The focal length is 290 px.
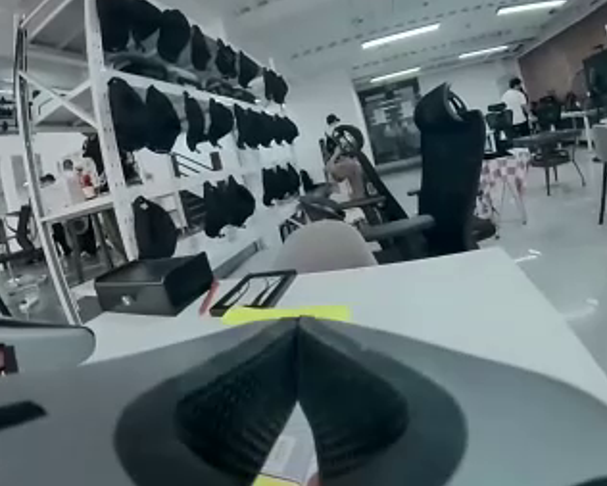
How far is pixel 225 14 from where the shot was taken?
97.54 inches

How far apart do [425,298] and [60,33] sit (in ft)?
5.51

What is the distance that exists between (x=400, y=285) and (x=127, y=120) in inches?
34.90

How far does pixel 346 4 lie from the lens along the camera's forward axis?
2.84 meters

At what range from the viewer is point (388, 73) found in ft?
12.87

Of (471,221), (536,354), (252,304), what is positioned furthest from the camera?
(471,221)

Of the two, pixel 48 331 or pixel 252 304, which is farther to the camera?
pixel 252 304

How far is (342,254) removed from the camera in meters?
0.80

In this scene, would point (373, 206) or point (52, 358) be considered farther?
point (373, 206)

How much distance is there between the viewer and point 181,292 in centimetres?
54.1

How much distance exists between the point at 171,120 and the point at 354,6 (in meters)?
3.45

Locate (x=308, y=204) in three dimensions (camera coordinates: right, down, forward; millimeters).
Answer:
(38, -296, 2245)

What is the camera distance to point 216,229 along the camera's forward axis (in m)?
1.25

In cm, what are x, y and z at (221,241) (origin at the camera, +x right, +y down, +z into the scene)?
(-38.8, -0.2, 136.5)

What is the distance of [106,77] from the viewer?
0.73 m

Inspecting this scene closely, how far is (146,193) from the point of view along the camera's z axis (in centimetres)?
89.9

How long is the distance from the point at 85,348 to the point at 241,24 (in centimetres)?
367.6

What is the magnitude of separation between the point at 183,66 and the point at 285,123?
1.11 meters

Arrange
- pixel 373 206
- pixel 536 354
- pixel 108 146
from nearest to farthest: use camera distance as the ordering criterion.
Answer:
pixel 536 354, pixel 108 146, pixel 373 206

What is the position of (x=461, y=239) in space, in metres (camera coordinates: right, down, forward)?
(0.537, 0.003, 0.928)

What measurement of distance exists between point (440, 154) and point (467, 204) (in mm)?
248

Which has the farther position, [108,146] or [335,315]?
[108,146]

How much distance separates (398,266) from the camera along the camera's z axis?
1.673 feet
